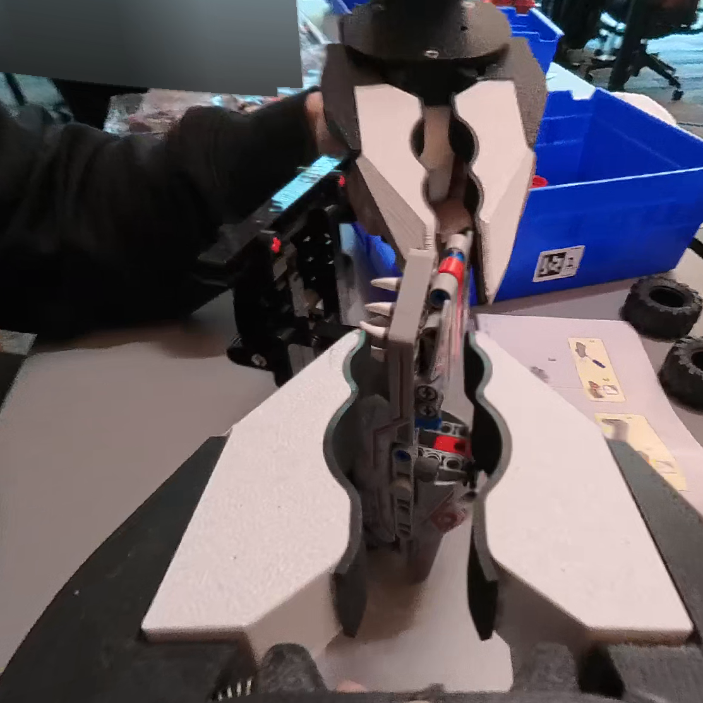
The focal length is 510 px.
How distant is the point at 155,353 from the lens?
0.39m

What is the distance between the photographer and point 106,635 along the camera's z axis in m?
0.06

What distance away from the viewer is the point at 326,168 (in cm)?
18.4

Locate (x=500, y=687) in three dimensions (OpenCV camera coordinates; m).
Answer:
(0.066, 0.148, 0.207)

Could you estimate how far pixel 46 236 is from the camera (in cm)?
35.3

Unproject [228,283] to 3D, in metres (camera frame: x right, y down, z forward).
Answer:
(-0.037, -0.021, 0.168)

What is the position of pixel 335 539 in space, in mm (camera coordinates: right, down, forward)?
(-2, 28, 73)

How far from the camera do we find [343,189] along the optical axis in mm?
198

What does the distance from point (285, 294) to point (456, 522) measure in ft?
0.34

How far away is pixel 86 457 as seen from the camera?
322 millimetres

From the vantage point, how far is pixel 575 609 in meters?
0.06

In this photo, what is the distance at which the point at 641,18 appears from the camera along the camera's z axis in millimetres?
2777

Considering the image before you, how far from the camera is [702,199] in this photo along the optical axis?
38.7 cm

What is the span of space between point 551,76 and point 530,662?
1.09 m
